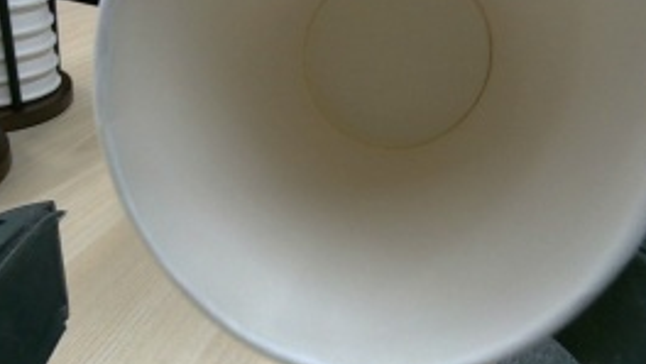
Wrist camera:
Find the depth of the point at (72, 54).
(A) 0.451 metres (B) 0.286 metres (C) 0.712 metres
A
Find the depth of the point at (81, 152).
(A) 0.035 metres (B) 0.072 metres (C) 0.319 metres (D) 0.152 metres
C
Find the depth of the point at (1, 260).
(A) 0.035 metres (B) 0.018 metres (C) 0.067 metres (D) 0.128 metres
C
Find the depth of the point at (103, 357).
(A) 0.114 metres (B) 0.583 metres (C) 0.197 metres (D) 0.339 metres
C
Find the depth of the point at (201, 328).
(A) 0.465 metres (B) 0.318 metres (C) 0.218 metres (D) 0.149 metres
C
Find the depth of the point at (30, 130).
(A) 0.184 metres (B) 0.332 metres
B
